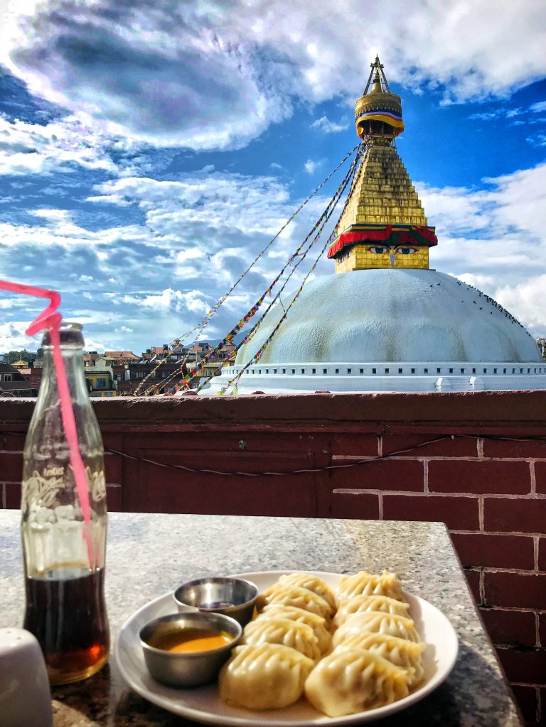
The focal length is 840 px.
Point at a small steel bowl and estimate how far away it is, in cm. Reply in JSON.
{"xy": [190, 660], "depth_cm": 45.6}
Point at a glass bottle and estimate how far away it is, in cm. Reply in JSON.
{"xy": [65, 525], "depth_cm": 50.3}
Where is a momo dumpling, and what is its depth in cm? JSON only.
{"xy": [355, 683], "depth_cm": 44.6}
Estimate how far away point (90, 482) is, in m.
0.503
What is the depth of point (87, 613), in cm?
48.9
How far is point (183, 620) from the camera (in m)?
0.481
